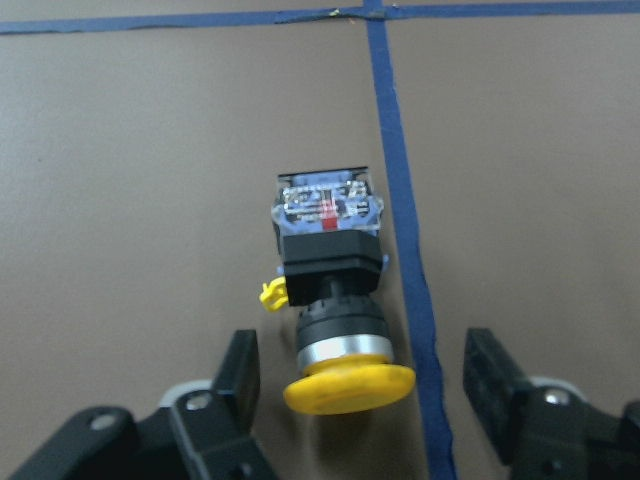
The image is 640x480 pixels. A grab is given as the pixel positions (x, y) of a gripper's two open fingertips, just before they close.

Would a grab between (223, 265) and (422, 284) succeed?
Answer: Yes

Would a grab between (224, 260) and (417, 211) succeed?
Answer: Yes

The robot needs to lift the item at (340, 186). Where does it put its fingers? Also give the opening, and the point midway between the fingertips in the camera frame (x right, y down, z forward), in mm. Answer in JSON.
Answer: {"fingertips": [[231, 310], [409, 288]], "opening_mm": 63, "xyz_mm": [-2, 22, 165]}

